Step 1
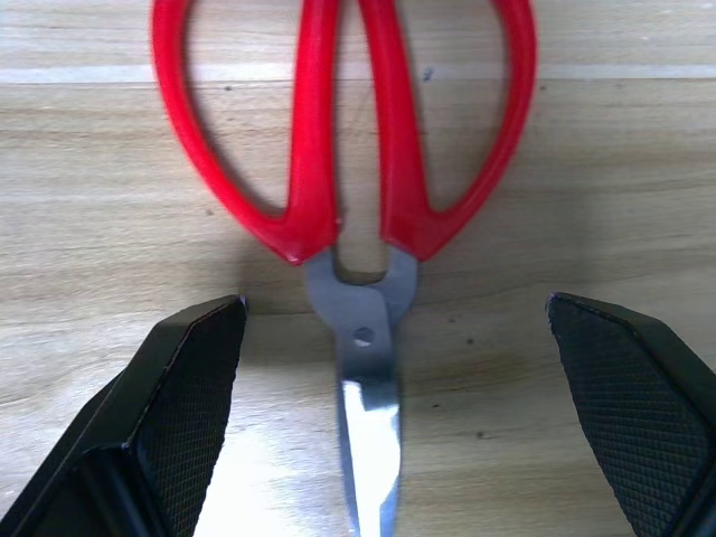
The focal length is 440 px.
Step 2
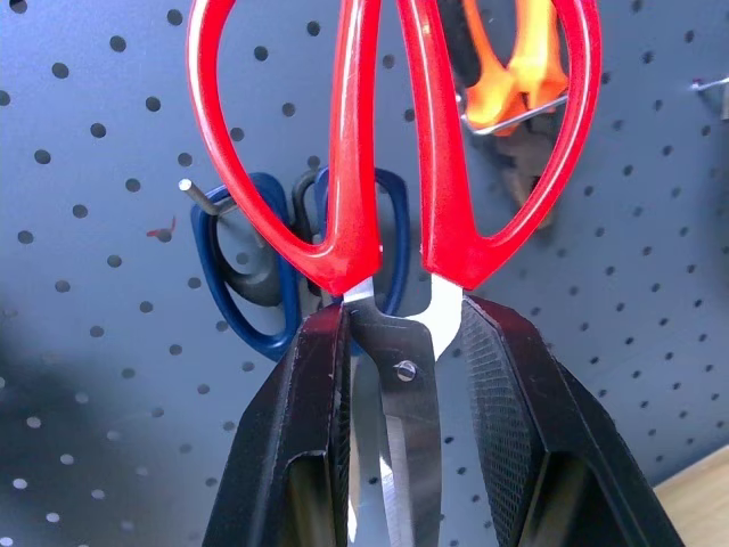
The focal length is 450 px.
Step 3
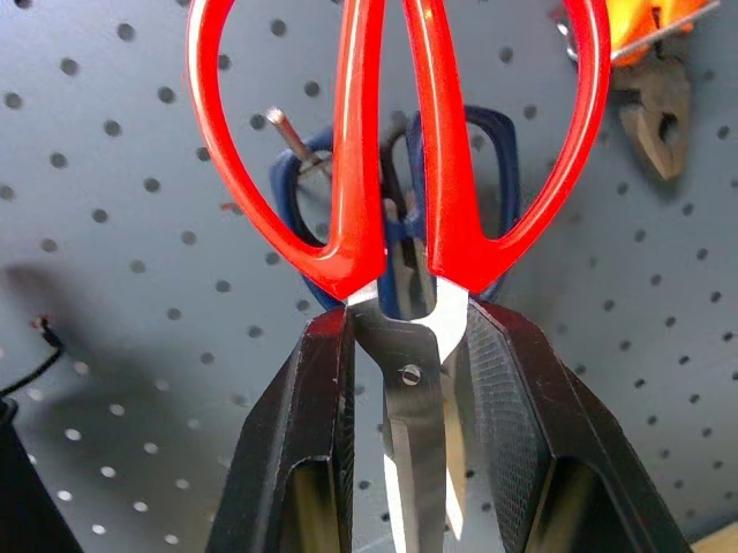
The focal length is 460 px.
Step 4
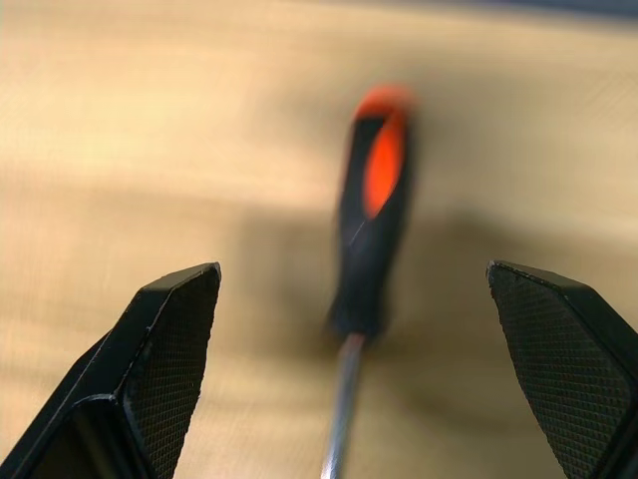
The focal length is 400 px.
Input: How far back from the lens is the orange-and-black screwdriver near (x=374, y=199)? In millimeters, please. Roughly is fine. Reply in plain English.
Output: I'd say 145 mm.
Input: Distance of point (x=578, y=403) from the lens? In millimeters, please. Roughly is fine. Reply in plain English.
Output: 68 mm.
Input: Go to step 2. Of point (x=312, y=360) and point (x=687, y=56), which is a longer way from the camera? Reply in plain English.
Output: Point (x=687, y=56) is the farther one.
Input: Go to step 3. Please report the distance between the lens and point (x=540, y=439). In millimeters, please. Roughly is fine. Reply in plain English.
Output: 63 mm or so.
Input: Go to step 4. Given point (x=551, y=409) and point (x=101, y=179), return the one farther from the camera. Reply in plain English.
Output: Point (x=101, y=179) lies farther out.
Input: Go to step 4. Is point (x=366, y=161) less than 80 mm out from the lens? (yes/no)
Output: no
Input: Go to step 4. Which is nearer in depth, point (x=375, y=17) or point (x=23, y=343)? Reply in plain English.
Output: Point (x=23, y=343) is nearer.
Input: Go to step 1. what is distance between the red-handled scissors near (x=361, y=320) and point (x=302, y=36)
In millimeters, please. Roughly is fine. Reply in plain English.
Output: They're about 68 mm apart.
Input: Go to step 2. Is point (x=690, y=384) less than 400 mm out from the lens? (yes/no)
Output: yes
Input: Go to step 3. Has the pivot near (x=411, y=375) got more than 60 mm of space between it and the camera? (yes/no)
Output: yes
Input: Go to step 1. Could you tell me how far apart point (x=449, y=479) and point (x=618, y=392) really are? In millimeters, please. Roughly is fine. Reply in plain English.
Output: It comes to 56 mm.
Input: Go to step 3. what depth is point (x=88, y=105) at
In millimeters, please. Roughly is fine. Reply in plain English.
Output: Roughly 190 mm from the viewpoint.
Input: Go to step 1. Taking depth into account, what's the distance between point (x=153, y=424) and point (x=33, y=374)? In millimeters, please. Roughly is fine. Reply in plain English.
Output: Close to 66 mm.
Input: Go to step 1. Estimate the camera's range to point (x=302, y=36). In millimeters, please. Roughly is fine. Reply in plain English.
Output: About 102 mm from the camera.
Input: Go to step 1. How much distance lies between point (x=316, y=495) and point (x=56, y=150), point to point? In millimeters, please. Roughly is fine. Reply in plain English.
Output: roughly 105 mm
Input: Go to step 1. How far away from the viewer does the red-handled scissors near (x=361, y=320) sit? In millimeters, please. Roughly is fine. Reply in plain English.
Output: Somewhere near 105 mm.
